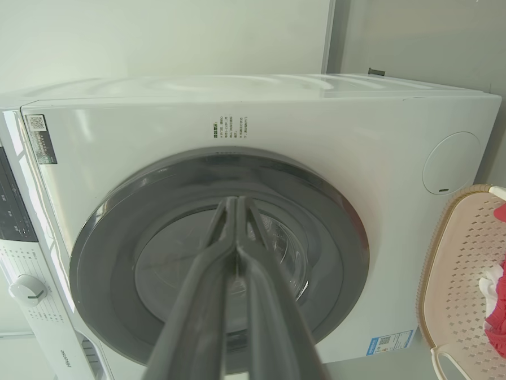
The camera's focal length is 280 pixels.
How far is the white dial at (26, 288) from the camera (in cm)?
50.1
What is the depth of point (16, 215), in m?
0.447
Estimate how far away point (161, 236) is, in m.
0.439
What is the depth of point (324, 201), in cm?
41.8
